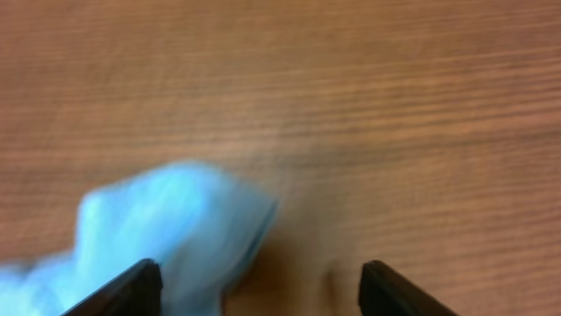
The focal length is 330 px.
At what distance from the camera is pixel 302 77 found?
0.154 meters

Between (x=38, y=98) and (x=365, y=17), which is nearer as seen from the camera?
(x=38, y=98)

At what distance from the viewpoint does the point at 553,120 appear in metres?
0.163

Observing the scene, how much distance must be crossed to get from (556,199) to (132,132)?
0.617 ft

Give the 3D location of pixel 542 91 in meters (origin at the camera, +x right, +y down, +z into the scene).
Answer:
(0.126, -0.032, 0.166)

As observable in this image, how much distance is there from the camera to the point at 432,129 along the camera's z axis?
0.155 metres

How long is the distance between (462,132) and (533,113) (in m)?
0.038

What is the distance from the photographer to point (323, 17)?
0.536ft

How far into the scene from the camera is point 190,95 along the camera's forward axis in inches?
5.73

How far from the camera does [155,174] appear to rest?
0.440 feet

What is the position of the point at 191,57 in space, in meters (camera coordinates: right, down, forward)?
(-0.041, -0.046, 0.150)

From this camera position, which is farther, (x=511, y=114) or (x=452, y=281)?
(x=511, y=114)

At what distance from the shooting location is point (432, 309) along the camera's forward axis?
66 mm

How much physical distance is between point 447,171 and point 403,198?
0.081 ft

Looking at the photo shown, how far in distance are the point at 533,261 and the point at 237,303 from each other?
12.5 centimetres

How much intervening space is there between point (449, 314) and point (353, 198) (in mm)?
79

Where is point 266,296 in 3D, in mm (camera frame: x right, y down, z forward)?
(-6, 54, 129)

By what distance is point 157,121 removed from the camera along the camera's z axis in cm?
14.1

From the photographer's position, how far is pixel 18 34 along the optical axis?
0.471 feet

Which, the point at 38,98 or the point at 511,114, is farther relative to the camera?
the point at 511,114

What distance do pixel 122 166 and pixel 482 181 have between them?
0.156 meters
